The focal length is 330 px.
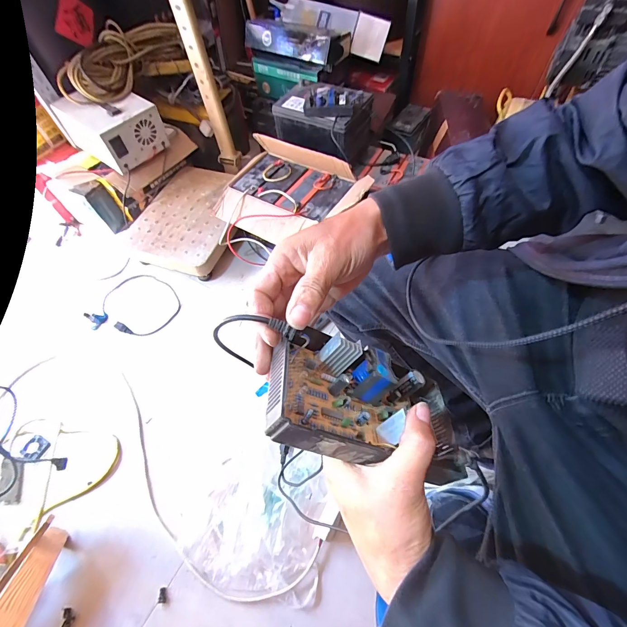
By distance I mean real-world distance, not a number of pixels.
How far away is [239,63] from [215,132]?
43.2cm

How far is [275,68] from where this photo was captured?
3.480ft

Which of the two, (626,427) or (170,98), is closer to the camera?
(626,427)

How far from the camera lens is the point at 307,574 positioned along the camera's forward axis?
63.4 cm

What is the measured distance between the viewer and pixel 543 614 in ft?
0.676

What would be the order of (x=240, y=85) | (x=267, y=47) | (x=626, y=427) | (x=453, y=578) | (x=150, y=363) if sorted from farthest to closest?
1. (x=240, y=85)
2. (x=267, y=47)
3. (x=150, y=363)
4. (x=626, y=427)
5. (x=453, y=578)

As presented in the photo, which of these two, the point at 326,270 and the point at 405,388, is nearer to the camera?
the point at 326,270

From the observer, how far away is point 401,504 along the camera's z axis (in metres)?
0.224

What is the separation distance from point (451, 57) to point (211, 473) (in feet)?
4.795

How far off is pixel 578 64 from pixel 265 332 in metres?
1.058

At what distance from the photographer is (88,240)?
1.179 metres

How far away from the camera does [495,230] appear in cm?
31.1

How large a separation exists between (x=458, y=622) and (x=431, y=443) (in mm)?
107

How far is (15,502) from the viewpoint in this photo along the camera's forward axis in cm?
72.1

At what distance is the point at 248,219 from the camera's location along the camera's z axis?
34.39 inches

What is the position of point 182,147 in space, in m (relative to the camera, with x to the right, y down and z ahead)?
(-0.444, -0.565, 1.114)

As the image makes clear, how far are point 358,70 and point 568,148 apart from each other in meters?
1.079

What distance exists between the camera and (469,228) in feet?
0.991

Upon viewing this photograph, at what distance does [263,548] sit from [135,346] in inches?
23.94

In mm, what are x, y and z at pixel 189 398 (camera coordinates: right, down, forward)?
(-313, 215, 827)

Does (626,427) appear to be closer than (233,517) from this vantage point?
Yes

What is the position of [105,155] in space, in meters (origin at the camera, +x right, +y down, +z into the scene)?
(-0.610, -0.462, 0.960)

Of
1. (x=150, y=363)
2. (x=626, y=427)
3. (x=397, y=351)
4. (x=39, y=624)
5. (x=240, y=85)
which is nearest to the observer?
(x=626, y=427)
